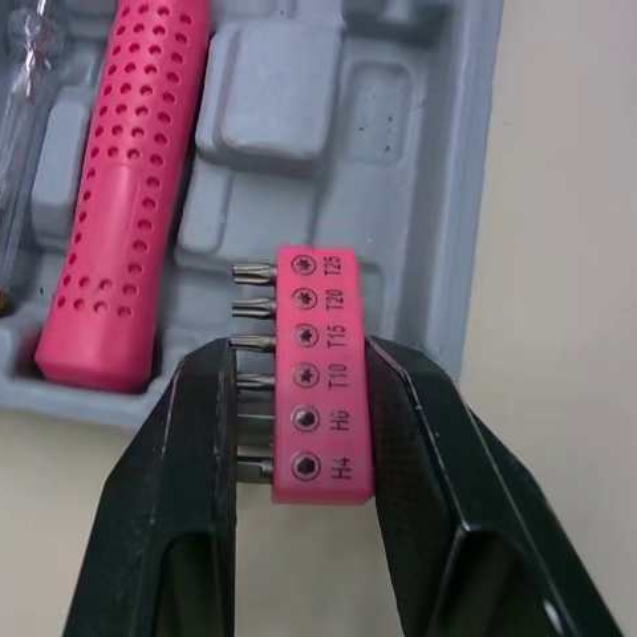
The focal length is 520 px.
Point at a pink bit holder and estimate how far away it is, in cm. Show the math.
Pixel: (320, 385)
Opposite edges: (275, 375), (366, 375)
Span in pixels = 366 − 275 = 91 px
Physical span ≈ 1.6 cm
Distance = focal length × physical span / span in pixels = 520 × 1.6 / 91 = 9.1 cm
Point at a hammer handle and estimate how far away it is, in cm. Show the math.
Pixel: (130, 187)
Opposite edges: (80, 182), (178, 199)
Span in pixels = √((178 − 80)² + (199 − 182)²) = 99 px
Physical span ≈ 2.1 cm
Distance = focal length × physical span / span in pixels = 520 × 2.1 / 99 = 11.0 cm
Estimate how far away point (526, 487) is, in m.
0.060
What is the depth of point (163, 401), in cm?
7.3
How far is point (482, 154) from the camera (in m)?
0.101
